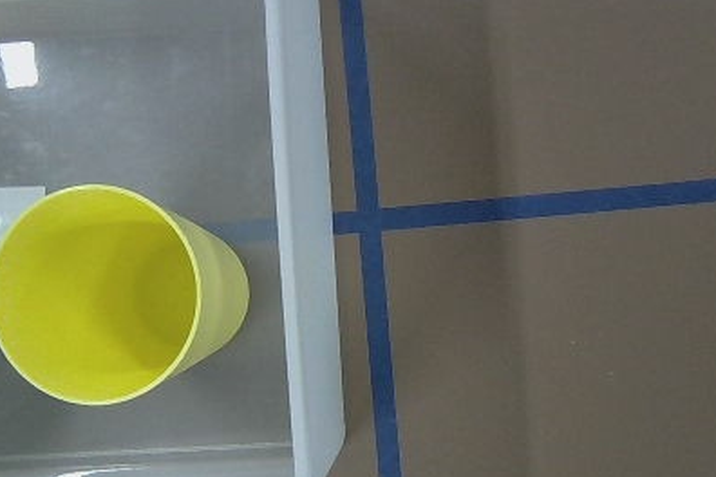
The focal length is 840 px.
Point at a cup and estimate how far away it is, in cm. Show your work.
Position in the image: (94, 295)
Endpoints: (54, 193), (164, 380)
Size in the image = √((164 − 54)² + (380 − 193)²) = 217 px
Physical size ≈ 8.6 cm
Depth = focal length × physical size / size in the image = 840 × 8.6 / 217 = 33.3 cm
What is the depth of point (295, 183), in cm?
28.6
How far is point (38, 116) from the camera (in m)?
0.373
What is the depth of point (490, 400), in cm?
36.6
